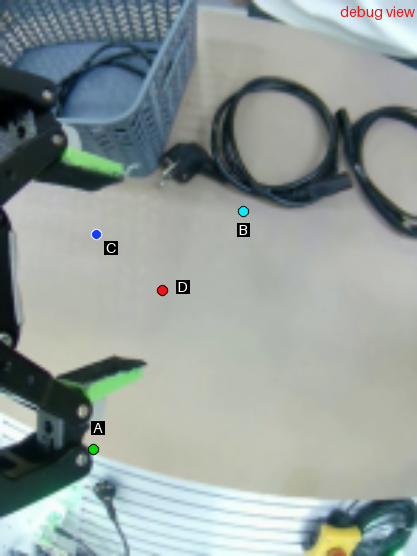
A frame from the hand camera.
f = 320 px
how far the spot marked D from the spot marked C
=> ~9.4 centimeters
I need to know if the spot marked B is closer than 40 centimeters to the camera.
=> yes
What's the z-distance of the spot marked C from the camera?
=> ~31.8 centimeters
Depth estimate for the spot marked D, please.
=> ~31.0 centimeters
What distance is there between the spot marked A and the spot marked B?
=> ~30.4 centimeters
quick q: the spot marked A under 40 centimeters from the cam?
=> yes
